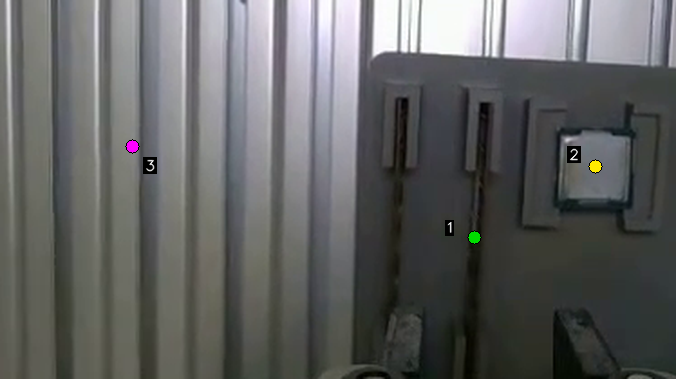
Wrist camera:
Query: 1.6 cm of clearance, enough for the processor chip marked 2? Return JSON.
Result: {"estimate": false}
